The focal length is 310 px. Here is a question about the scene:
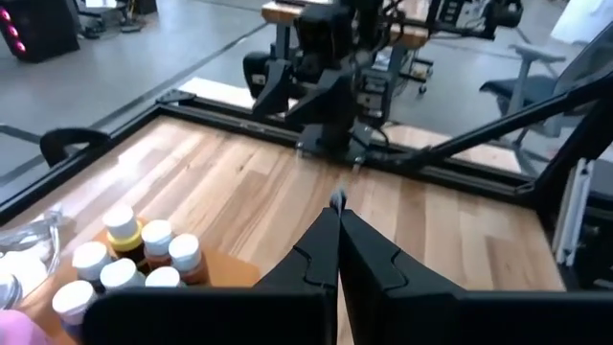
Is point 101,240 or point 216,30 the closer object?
point 101,240

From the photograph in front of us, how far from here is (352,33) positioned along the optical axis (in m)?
0.354

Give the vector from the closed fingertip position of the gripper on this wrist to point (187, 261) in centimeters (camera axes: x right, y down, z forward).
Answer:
(-12.2, 6.0, 17.6)

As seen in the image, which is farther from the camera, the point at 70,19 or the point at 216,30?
the point at 216,30

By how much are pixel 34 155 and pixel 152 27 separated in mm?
2501

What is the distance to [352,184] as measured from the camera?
53.8cm

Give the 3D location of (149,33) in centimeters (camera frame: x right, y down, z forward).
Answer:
(-179.7, -161.1, 348.6)

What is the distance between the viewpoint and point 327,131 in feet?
1.849

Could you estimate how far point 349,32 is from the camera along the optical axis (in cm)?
34.2

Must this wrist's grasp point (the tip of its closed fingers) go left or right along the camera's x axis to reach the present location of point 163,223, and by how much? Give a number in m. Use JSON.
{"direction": "left", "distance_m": 0.154}

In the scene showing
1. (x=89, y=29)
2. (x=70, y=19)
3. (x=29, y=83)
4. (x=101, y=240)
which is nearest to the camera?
(x=101, y=240)

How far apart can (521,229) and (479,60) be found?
384.3 centimetres

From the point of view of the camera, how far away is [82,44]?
311.7 centimetres

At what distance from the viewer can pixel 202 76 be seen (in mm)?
2755

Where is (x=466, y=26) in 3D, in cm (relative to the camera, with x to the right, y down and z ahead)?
(73.9, -69.4, 143.4)

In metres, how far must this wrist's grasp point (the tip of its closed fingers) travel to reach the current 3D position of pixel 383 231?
0.373

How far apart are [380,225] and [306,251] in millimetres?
415

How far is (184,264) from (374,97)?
25.2 cm

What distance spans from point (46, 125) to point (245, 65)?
2.317 m

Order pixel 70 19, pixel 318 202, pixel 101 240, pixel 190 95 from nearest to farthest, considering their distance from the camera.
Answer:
pixel 101 240
pixel 318 202
pixel 190 95
pixel 70 19

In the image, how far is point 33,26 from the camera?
2598 millimetres

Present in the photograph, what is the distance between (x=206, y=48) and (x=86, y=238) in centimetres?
328.7

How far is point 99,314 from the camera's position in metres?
0.035

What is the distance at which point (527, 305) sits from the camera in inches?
1.36

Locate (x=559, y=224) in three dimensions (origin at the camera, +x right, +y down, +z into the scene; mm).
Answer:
(379, 75, 463)

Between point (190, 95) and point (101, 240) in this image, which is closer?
point (101, 240)

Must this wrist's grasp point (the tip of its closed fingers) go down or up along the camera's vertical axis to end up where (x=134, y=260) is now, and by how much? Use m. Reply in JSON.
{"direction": "down", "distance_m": 0.069}
